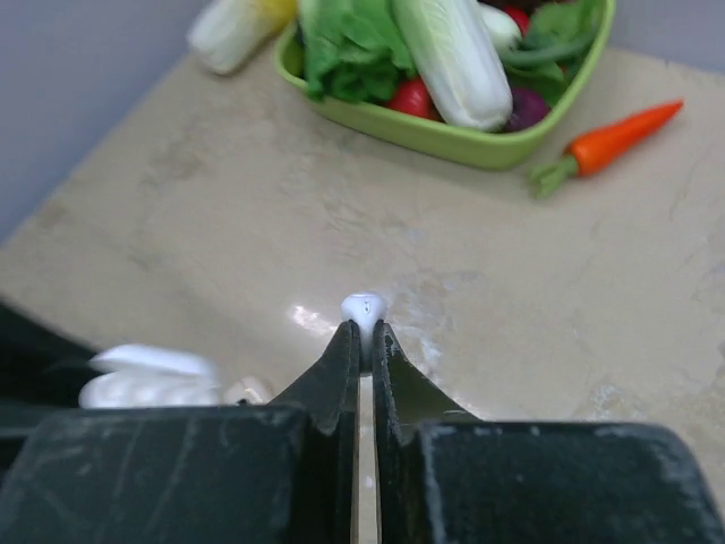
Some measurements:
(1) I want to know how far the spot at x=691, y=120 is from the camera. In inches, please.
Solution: 19.6
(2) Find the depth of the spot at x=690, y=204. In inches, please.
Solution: 18.0
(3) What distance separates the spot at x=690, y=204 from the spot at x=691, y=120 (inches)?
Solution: 4.5
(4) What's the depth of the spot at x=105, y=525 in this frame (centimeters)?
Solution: 2.9
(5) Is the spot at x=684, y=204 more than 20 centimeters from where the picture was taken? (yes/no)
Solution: yes
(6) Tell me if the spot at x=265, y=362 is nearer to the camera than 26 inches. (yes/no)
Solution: yes
